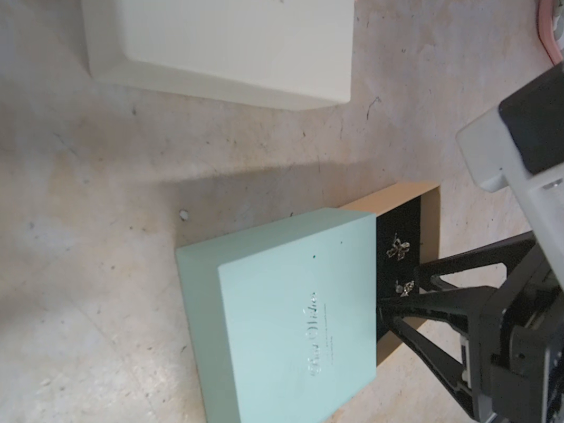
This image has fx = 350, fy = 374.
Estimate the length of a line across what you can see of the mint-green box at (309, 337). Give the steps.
True size ≈ 9.2 cm
Edges: (195, 360), (375, 325)
Size in the image = √((375 - 195)² + (360 - 325)²) = 183 px
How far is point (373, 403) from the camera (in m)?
0.283
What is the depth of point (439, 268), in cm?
22.2
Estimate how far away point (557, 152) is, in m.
0.123
